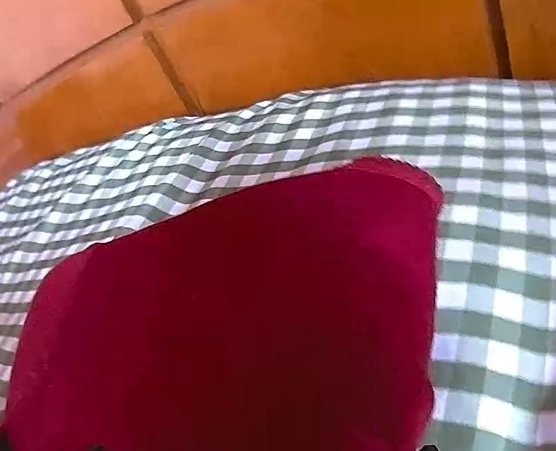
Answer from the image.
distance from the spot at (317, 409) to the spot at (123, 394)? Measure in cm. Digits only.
8.6
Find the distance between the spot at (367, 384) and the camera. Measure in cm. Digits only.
15.2
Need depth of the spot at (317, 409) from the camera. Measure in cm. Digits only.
14.8
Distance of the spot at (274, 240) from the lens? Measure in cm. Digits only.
21.3
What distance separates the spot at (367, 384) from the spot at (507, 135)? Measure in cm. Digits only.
22.7
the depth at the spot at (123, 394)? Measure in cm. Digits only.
17.6
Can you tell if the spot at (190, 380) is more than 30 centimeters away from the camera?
No
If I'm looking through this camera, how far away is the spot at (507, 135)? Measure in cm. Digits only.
29.0
